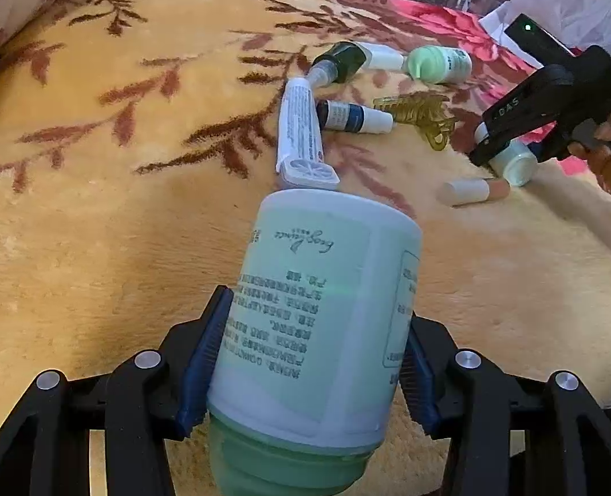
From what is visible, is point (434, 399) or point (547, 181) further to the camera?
point (547, 181)

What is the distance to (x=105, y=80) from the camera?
23.2 centimetres

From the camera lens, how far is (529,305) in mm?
162

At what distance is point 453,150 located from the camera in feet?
0.978

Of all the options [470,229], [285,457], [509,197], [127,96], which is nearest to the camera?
[285,457]

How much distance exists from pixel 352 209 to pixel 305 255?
16 mm

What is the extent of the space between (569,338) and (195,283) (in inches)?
7.81

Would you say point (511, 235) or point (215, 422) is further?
point (511, 235)

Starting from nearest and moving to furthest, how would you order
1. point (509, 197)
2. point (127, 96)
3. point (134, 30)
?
1. point (127, 96)
2. point (509, 197)
3. point (134, 30)

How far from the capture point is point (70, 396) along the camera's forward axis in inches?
2.60

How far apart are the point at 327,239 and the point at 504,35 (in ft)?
2.418

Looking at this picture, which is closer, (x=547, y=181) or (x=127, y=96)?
(x=127, y=96)

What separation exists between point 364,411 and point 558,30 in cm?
80.3

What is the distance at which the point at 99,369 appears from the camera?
109 millimetres

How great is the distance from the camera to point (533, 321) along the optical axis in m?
0.156

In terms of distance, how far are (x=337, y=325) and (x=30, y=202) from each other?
0.560ft

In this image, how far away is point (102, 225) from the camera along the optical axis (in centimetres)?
14.8

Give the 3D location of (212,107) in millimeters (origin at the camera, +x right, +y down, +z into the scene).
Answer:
(-70, -104, 242)

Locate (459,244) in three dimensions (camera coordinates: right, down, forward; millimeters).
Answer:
(87, 0, 187)

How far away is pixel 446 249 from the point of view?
7.14 inches

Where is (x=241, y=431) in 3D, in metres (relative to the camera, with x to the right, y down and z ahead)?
(-0.014, 0.041, 0.070)

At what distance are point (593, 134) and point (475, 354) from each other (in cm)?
23.5

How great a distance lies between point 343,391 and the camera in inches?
2.91
